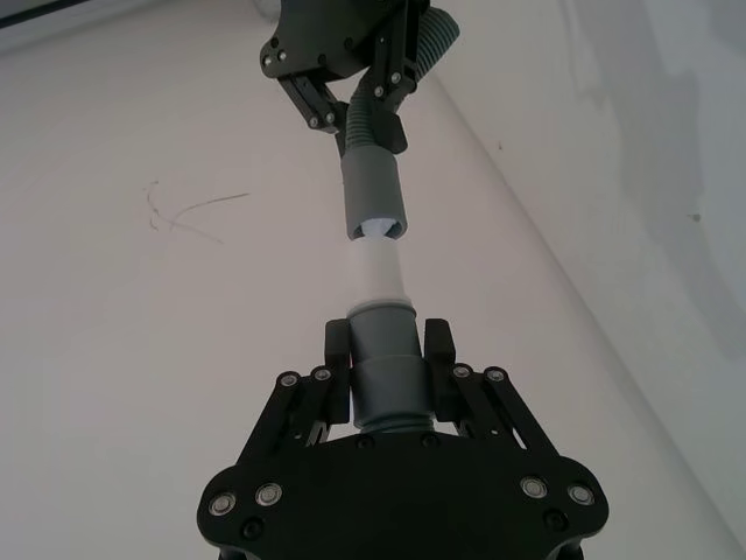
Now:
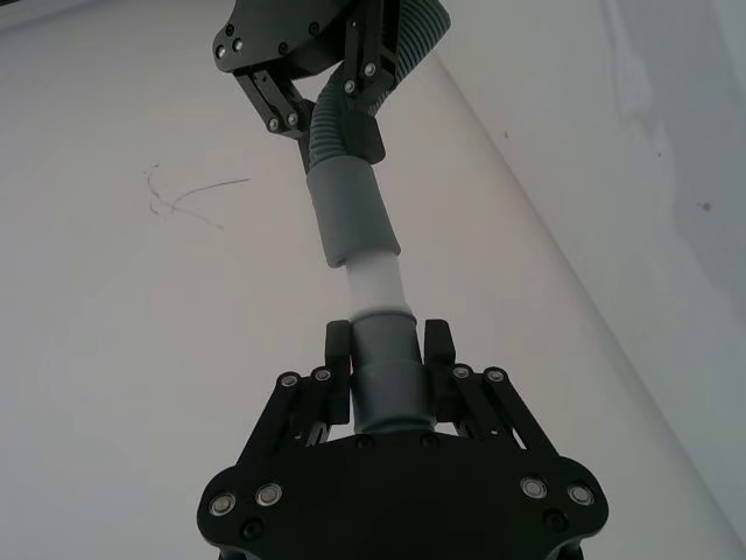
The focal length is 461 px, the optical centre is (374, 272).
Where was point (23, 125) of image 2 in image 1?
[25, 144]
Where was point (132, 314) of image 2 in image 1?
[132, 329]
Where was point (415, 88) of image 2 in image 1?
[410, 101]
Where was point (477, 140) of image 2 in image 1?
[472, 152]
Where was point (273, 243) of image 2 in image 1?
[272, 257]
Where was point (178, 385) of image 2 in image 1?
[179, 400]
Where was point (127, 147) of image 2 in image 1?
[127, 164]
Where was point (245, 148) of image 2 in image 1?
[243, 164]
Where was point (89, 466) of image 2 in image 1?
[90, 482]
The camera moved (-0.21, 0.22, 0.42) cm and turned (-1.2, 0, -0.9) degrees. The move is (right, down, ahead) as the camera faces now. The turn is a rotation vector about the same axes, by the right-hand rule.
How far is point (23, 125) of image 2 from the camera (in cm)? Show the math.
Match in image 1: (25, 144)
Lens distortion: small
Without the rotation = (25, 144) rotated by (1.2, 0, 0.9) degrees = (25, 128)
Disparity in y = 128 - 125 = 3 px, too small to triangulate
Estimated depth ~ 54.8 cm
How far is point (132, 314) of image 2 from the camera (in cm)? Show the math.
Match in image 1: (132, 329)
Lens distortion: small
Without the rotation = (132, 329) rotated by (1.2, 0, 0.9) degrees = (132, 315)
Disparity in y = 315 - 314 = 1 px, too small to triangulate
Estimated depth ~ 47.0 cm
